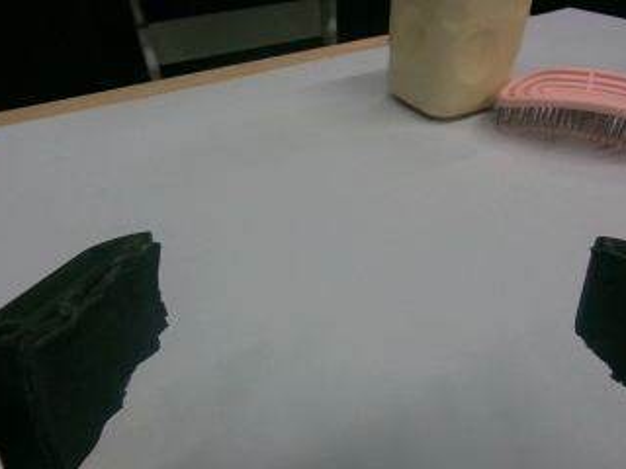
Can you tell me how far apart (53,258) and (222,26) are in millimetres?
1650

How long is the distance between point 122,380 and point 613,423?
165 mm

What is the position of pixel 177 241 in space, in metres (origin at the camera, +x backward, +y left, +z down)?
(-0.238, 0.075, 0.004)

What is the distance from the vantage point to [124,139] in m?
0.34

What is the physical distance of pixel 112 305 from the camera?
0.236ft

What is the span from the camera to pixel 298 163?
0.975 feet

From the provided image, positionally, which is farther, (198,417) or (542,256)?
(542,256)

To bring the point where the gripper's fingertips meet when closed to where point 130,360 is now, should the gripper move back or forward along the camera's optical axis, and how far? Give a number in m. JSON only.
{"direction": "back", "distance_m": 0.035}

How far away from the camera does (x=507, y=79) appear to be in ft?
1.09

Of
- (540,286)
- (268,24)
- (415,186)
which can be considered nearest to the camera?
(540,286)

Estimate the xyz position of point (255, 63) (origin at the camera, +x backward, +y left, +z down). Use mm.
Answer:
(-502, 67, -202)

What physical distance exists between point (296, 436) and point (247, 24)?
1795 millimetres

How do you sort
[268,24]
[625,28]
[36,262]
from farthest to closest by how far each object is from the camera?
[268,24] → [625,28] → [36,262]

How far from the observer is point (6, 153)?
0.33m

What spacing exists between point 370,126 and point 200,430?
255mm

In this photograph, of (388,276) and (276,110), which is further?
(276,110)

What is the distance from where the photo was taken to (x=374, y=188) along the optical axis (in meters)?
0.27

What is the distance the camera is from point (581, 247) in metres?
0.22

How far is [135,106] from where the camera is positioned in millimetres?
387

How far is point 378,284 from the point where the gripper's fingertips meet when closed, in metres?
0.10

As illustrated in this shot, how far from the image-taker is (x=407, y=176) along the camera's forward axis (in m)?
0.28

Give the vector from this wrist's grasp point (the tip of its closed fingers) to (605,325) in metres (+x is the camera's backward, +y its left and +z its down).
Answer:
(0.035, -0.042, 0.010)

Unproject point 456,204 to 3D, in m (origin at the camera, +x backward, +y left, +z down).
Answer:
(-0.252, -0.087, -0.018)

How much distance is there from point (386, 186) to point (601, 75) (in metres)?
0.20

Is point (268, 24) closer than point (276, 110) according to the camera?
No

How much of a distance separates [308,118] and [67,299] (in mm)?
307

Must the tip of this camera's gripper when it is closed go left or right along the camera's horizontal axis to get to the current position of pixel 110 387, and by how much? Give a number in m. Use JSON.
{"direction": "left", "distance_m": 0.048}
